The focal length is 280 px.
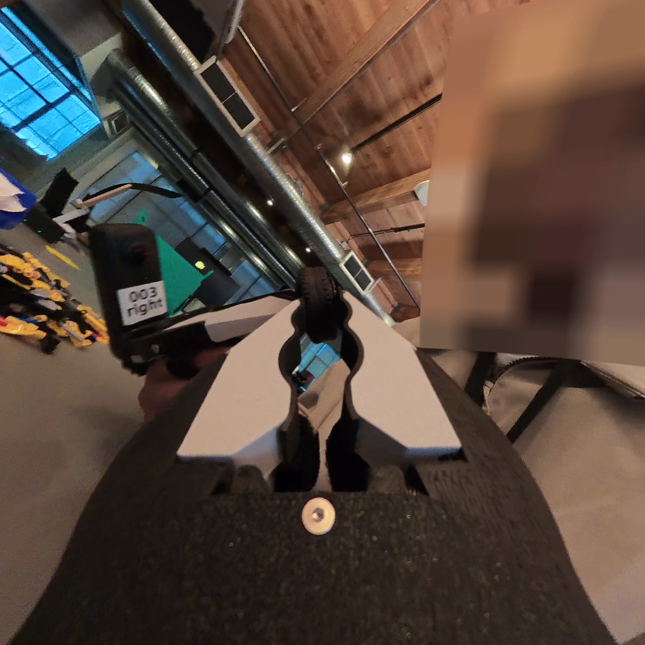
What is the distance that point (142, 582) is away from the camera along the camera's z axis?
0.042 meters

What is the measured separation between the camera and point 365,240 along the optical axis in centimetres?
467.6

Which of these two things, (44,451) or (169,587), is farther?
(44,451)

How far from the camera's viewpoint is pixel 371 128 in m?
3.069

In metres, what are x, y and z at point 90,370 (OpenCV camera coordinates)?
(-0.271, 0.056, 0.323)

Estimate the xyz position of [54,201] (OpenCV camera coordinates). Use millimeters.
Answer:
(-2262, -1025, 2350)

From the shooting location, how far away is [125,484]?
5.8 centimetres

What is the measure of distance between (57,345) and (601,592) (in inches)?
19.01

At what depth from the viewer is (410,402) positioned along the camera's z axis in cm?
7.6

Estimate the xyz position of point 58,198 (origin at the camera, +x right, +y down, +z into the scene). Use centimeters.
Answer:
(-224.5, -105.8, 236.6)

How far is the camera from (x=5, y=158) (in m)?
4.330

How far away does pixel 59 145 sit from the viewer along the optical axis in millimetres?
4781

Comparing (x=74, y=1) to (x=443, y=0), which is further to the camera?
(x=74, y=1)

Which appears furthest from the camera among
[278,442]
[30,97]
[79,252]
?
[30,97]

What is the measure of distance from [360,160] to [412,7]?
176.0 cm

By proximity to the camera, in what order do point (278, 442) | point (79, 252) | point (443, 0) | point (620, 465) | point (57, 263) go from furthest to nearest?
point (443, 0)
point (79, 252)
point (57, 263)
point (620, 465)
point (278, 442)

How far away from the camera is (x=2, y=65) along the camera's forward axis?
4160 mm

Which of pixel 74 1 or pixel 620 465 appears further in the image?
pixel 74 1

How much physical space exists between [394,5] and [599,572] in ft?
9.107

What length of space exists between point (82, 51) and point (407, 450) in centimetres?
601.9

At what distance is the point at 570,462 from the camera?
0.194m

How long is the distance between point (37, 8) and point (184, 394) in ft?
20.269

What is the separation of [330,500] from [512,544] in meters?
0.033
